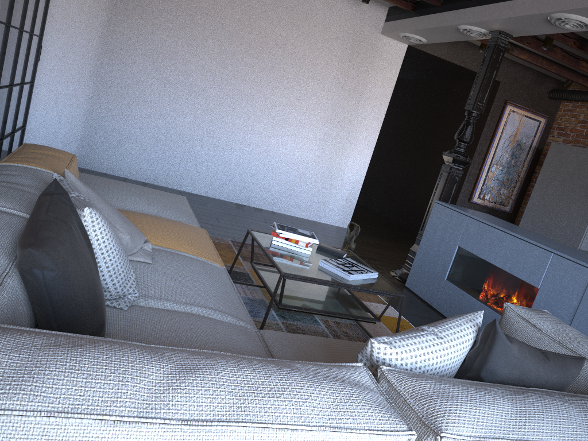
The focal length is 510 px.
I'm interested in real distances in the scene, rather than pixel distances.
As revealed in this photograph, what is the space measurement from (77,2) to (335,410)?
5.34 metres

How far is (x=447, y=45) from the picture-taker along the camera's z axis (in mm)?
6440

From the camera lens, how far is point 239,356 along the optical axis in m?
1.07

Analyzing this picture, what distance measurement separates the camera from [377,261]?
5348 millimetres

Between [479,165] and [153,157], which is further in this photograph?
[479,165]

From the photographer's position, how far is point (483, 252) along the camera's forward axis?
3.83 metres

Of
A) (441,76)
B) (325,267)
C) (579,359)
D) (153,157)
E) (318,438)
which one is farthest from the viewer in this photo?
(441,76)

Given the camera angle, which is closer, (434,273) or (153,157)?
(434,273)

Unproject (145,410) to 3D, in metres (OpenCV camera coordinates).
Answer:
(-0.24, 0.30, 0.83)

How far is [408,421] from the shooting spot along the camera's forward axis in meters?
1.09

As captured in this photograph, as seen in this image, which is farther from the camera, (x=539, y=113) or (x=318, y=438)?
(x=539, y=113)

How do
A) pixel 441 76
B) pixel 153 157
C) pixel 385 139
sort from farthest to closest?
pixel 385 139 → pixel 441 76 → pixel 153 157

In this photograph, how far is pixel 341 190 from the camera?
6556mm

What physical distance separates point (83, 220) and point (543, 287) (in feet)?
9.45

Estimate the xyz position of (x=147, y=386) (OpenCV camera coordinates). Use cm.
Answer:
(-25, 28, 87)

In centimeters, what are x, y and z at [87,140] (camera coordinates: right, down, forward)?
(-222, -89, 547)

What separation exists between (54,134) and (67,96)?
42 cm

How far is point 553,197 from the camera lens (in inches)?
243

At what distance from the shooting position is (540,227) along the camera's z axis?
625 cm

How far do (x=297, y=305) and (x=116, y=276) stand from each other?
1305 mm

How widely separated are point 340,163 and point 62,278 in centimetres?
540

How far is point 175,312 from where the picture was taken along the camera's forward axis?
1763mm

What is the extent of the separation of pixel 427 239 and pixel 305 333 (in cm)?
198
